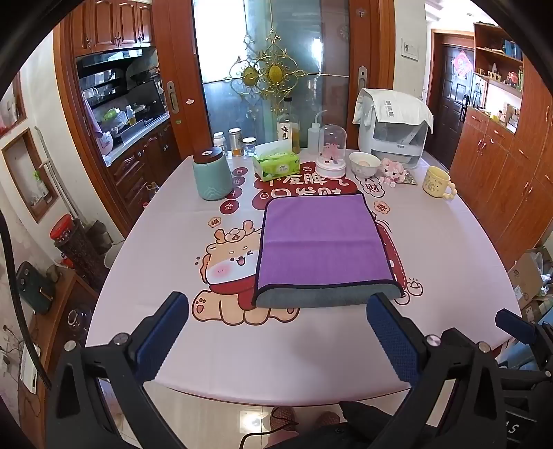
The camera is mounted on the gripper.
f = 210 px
Q1. From this photo, how wide is the teal canister? Report lengths in m.
A1. 0.107 meters

Q2. Between the yellow mug at pixel (437,181) and the pink printed tablecloth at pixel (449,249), what's the distance? Report lengths in m.
A2. 0.254 meters

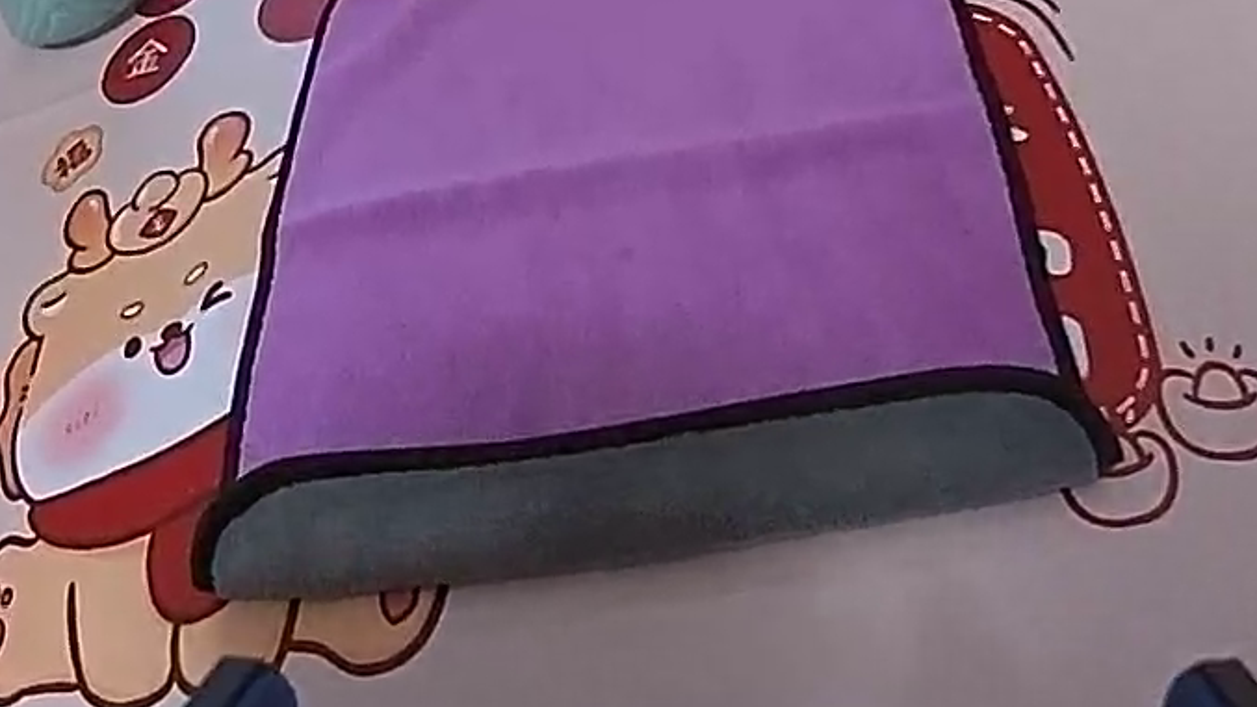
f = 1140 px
Q3. From this photo, how wide is the grey strip? Report lengths in m.
A3. 0.038 meters

